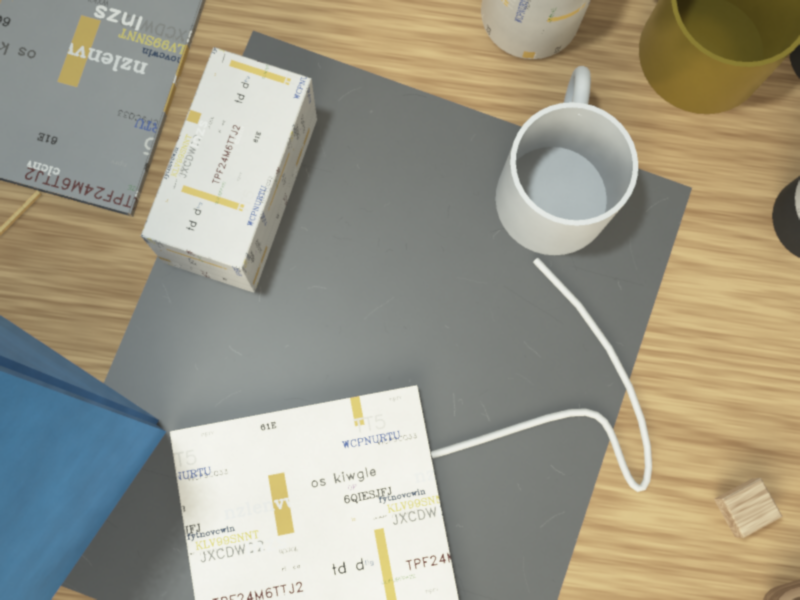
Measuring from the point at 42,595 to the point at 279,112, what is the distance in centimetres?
31.8

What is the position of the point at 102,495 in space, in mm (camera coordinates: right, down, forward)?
(-172, 113, 625)

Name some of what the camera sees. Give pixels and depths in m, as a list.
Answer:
- mug (566, 174): 0.718 m
- block (748, 507): 0.667 m

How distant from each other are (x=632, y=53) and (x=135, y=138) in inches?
13.42

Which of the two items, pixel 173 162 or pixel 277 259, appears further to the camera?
pixel 277 259

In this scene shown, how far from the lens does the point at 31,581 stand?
0.590 meters

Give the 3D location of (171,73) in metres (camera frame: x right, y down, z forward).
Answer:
(-0.152, -0.151, 0.719)

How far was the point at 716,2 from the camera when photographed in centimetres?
74.5

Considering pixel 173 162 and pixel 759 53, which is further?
pixel 759 53

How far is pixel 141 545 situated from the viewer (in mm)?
670

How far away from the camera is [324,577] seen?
0.658 meters

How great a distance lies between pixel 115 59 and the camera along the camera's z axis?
71.9 cm

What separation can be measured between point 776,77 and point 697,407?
0.236 meters

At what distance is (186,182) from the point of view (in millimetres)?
639

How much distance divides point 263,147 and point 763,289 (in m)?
0.339

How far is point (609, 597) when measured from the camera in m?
0.672

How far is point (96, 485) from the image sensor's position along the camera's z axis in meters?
0.598

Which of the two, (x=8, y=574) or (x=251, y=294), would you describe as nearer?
(x=8, y=574)
